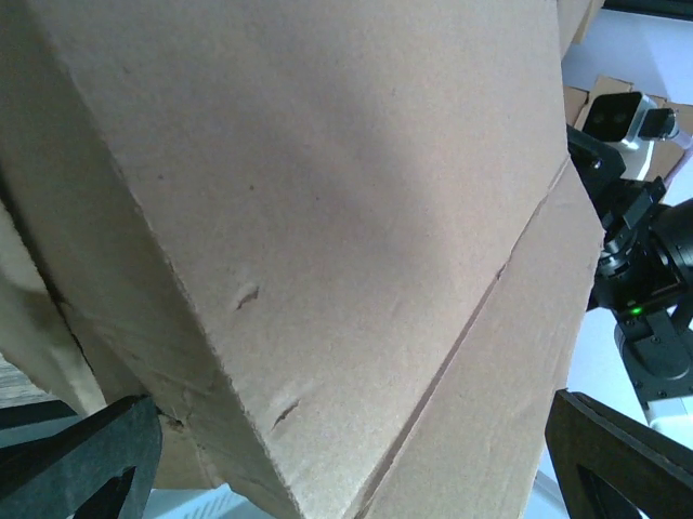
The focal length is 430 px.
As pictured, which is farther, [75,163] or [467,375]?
[467,375]

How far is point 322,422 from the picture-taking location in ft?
0.291

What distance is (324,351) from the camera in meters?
0.090

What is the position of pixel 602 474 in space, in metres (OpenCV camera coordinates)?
(0.045, 0.038, 0.075)

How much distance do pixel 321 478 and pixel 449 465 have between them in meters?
0.053

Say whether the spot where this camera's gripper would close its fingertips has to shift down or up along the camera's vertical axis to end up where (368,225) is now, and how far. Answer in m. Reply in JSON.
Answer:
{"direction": "up", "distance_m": 0.044}

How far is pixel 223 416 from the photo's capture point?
0.261 ft

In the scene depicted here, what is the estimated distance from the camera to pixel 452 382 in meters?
0.131

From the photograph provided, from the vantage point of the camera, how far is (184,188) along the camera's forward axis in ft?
0.215

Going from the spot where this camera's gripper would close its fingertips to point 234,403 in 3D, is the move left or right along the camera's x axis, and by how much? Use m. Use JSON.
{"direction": "left", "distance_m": 0.021}

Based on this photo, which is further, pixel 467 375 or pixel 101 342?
pixel 467 375

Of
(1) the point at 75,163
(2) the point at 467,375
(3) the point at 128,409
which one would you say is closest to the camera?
(1) the point at 75,163

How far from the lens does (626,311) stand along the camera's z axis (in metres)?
0.360

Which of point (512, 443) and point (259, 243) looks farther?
point (512, 443)

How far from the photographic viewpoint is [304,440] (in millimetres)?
85

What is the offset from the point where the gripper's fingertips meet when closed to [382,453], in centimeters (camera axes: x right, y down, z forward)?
(0.7, 1.2, 0.9)

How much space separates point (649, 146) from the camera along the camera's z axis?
33.1 cm

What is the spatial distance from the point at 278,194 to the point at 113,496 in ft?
0.217

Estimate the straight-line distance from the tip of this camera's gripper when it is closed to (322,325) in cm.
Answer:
2.3

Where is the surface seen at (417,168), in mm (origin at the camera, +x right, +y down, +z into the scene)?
(19, -27, 121)

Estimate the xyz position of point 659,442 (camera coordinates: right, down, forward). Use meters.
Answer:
(0.049, 0.028, 0.066)

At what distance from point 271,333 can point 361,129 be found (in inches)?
2.09

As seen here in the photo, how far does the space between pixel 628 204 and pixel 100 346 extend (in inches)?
12.76

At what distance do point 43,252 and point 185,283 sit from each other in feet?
0.128

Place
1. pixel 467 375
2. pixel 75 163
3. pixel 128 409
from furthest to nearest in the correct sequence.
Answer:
pixel 467 375
pixel 128 409
pixel 75 163

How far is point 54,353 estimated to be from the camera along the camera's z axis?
97 mm
